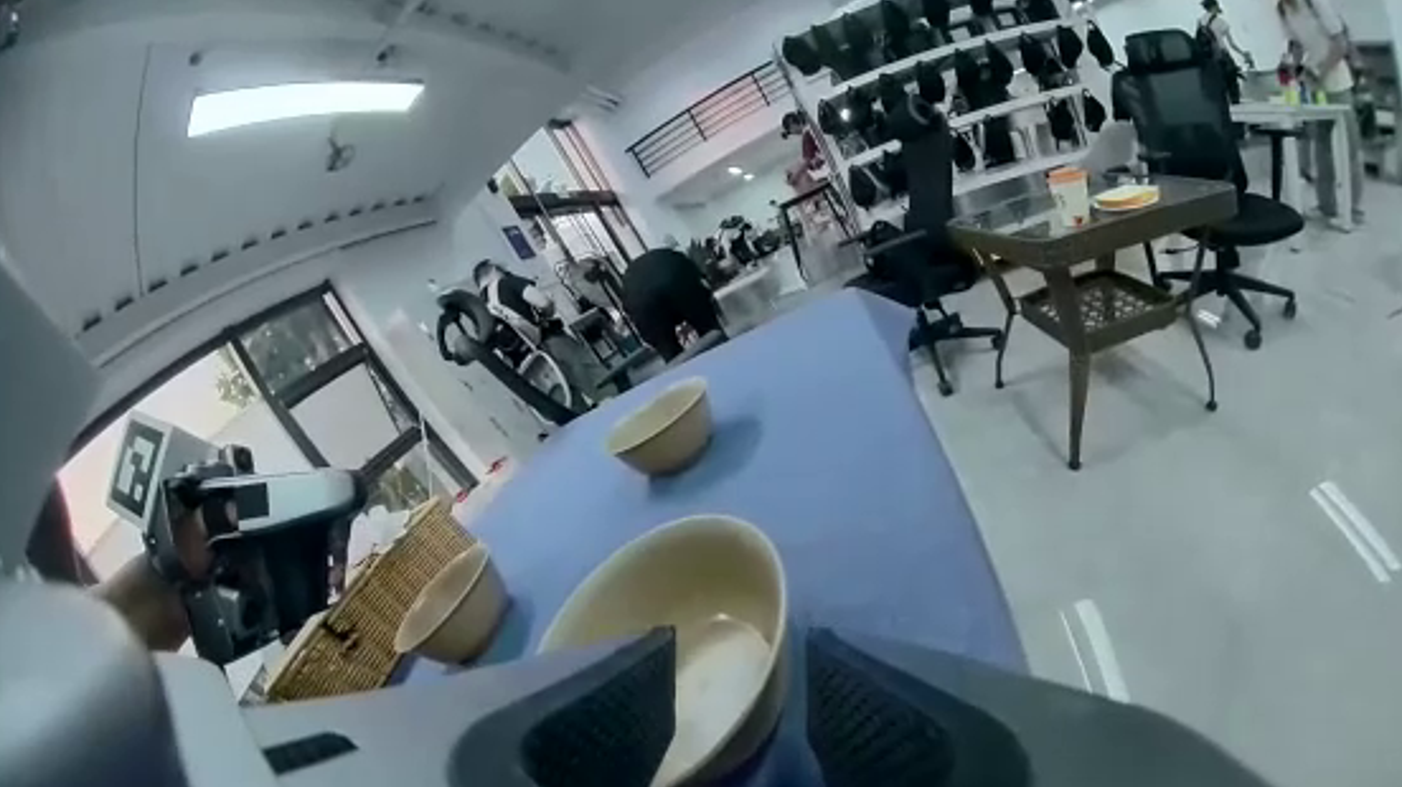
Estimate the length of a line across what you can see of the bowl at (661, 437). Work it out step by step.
Actual size ≈ 8.8 cm
Edges: (625, 463), (708, 405)
Size in the image = sqrt((708 - 625)^2 + (463 - 405)^2) = 101 px
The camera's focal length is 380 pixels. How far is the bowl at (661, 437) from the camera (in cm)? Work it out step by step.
Depth = focal length * actual size / size in the image = 380 * 8.8 / 101 = 33.1 cm
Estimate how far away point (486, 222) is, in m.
3.47
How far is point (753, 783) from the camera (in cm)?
11.1
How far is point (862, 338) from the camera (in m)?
0.39
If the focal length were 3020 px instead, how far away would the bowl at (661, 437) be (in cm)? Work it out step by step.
Depth = focal length * actual size / size in the image = 3020 * 8.8 / 101 = 263.1 cm
